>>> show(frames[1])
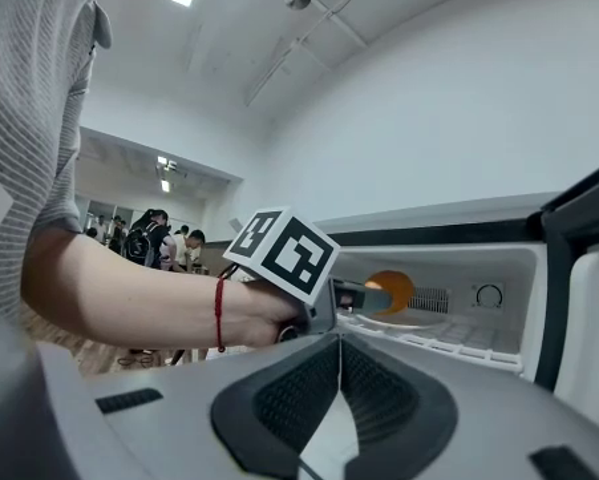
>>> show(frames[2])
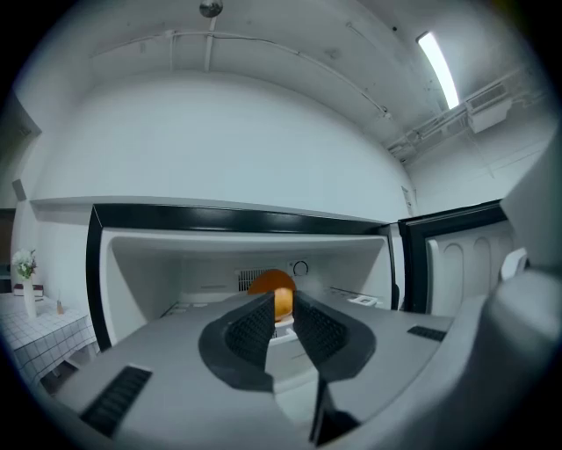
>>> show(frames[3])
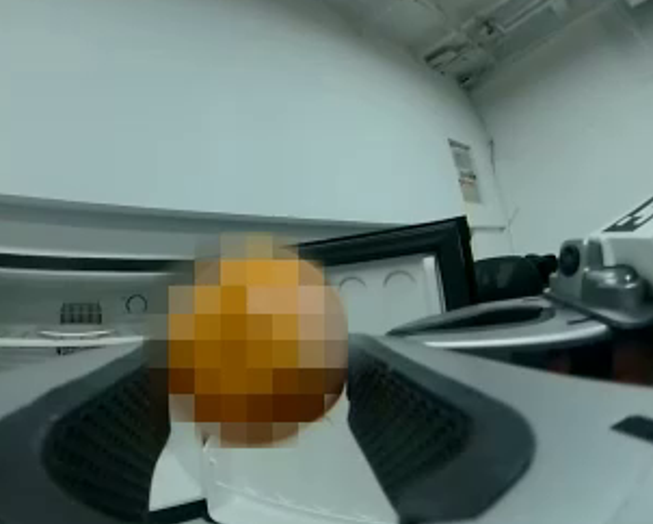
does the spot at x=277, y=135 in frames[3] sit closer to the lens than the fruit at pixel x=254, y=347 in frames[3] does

No.

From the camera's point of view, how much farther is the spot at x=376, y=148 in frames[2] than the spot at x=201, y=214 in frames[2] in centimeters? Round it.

151 cm.

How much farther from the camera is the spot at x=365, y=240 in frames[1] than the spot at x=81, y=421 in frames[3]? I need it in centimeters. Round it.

19 cm.

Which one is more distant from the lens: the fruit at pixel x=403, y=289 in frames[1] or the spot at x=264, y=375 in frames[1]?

The fruit at pixel x=403, y=289 in frames[1].

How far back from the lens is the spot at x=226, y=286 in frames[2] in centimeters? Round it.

27 cm.

